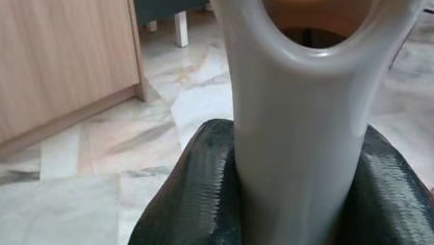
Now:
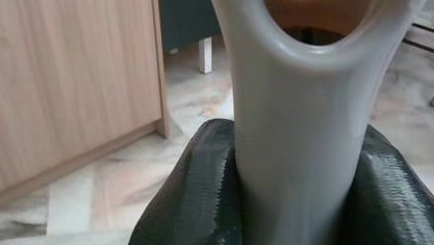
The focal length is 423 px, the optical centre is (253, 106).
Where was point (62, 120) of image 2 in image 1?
[50, 82]
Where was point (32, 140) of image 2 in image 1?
[24, 99]
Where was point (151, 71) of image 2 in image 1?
[127, 39]
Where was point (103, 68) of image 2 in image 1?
[83, 35]
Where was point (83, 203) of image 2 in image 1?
[71, 155]
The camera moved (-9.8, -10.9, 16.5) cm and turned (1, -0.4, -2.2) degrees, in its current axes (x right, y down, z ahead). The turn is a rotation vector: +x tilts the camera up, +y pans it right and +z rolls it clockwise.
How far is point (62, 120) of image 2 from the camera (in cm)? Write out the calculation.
Match in image 1: (50, 82)
Lens distortion: small
With the camera's turn undone = (50, 82) rotated by (-1, 0.4, 2.2) degrees = (55, 82)
Shift in y = 82 - 120 = -38 px
Pixels from centre = 82 - 106 = -24 px
Depth = (focal length * move down - pixels from centre * move ahead) / shift = (423 * (-10.9) - (-24) * 16.5) / (-38) = (-4610.7 - (-396)) / (-38) = -4214.7 / (-38) = 110.9 cm
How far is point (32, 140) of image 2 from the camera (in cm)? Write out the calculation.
Match in image 1: (24, 99)
Lens distortion: small
With the camera's turn undone = (24, 99) rotated by (-1, 0.4, 2.2) degrees = (28, 98)
Shift in y = 98 - 140 = -42 px
Pixels from centre = 98 - 106 = -8 px
Depth = (focal length * move down - pixels from centre * move ahead) / shift = (423 * (-10.9) - (-8) * 16.5) / (-42) = (-4610.7 - (-132)) / (-42) = -4478.7 / (-42) = 106.6 cm
